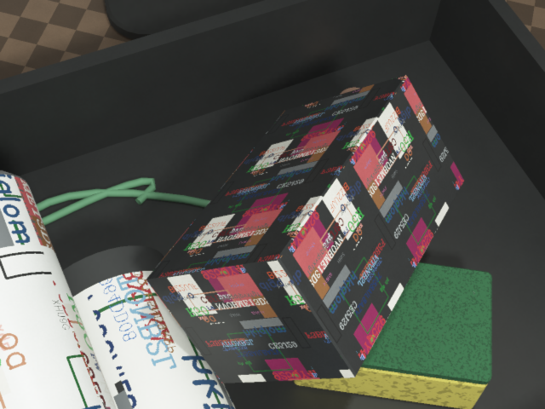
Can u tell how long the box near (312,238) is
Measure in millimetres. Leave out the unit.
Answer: 152
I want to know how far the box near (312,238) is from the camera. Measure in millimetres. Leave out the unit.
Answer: 372
